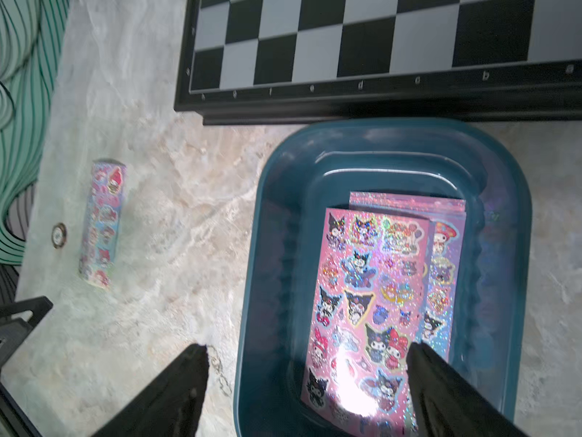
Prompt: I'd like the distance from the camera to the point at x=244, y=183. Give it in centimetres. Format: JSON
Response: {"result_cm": 26.4}

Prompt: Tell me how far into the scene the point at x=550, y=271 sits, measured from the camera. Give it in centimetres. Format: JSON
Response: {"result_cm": 15.9}

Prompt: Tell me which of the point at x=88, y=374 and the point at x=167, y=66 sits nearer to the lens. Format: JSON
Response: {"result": "point at x=167, y=66"}

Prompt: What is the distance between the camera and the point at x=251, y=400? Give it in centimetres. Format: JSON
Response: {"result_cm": 20.9}

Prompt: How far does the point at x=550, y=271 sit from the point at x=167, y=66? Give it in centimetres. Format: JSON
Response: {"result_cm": 42.3}

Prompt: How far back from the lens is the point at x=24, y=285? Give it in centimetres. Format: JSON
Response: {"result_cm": 47.1}

